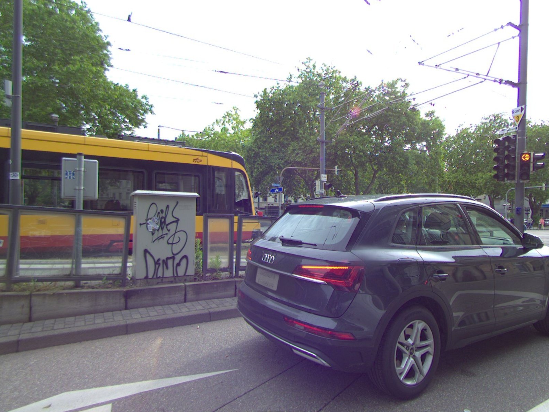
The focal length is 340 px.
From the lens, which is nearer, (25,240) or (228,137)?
(25,240)

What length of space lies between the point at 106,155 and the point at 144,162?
102 cm

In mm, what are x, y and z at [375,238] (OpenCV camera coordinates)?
(831, 252, 2769)

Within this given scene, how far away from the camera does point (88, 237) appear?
9.29 metres

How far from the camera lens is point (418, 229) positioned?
2.89m

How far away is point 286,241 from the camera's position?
9.80 feet

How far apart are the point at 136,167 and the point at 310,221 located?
24.5 feet

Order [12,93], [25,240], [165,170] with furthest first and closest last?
[165,170]
[25,240]
[12,93]

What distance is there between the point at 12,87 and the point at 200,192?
7147 mm

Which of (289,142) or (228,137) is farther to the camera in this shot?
(228,137)

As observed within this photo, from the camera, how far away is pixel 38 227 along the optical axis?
8706 mm

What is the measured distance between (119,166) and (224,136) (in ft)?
149

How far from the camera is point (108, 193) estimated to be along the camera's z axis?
958cm

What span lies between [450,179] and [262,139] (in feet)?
154

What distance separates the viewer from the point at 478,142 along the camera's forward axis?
72580mm

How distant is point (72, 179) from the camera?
424 cm

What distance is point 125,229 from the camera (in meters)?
4.51

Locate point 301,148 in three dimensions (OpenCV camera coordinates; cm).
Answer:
(360, -725, 4464)

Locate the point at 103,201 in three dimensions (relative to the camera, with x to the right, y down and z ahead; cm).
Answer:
(-479, -13, 945)

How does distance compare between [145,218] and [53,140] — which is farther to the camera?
[53,140]

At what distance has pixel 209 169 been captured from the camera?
11.1 meters

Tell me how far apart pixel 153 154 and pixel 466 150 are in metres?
81.0

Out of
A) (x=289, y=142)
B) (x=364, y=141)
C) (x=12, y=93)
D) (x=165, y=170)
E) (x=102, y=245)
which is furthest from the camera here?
(x=289, y=142)
